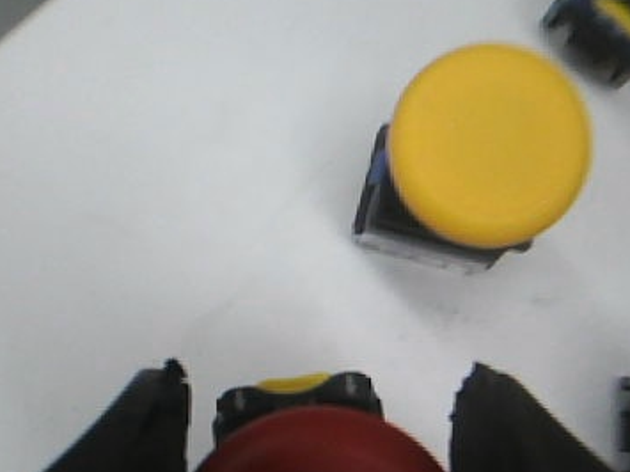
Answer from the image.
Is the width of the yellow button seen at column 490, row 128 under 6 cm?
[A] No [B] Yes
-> B
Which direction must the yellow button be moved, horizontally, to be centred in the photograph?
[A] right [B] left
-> B
